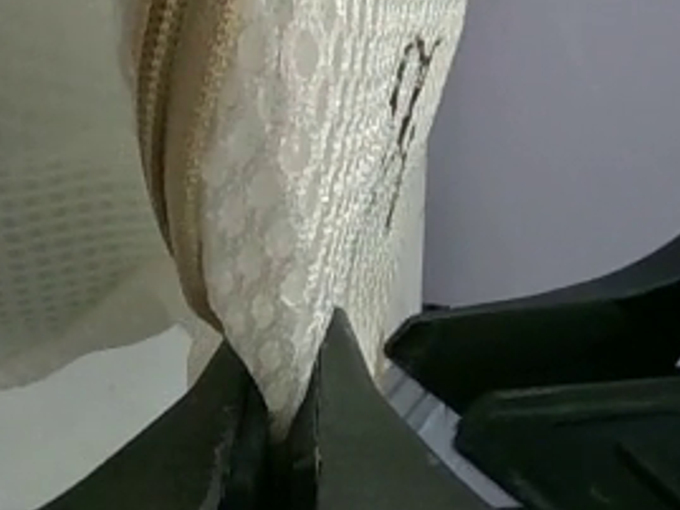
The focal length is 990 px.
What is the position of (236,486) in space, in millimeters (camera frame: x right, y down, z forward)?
(-9, 19, 86)

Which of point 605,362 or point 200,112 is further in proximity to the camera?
point 605,362

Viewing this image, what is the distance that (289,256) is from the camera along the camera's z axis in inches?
3.84

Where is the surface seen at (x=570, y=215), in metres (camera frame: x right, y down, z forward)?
(0.163, -0.028, 0.693)

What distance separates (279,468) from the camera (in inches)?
3.76

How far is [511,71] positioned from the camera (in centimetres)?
68.3

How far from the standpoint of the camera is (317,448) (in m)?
0.094

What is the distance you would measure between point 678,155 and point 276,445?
2.015ft

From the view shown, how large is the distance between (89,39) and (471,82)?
23.71 inches

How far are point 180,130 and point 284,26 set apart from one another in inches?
0.53

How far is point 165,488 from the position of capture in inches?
3.32

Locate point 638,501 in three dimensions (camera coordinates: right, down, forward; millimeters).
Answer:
(59, 49, 199)

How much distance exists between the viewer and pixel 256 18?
0.086m

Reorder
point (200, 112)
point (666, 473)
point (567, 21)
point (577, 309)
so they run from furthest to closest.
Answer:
point (567, 21) → point (577, 309) → point (666, 473) → point (200, 112)

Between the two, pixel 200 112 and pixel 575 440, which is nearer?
pixel 200 112

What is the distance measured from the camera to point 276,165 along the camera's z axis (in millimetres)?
92

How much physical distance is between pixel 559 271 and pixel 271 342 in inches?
24.48

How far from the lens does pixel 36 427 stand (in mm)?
292

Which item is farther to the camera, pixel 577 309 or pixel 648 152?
pixel 648 152

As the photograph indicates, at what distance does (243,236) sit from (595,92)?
61.1 centimetres

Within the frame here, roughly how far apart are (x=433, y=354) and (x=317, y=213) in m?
0.141

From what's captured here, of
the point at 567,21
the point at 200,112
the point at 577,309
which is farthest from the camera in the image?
the point at 567,21

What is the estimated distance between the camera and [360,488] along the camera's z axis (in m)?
0.084
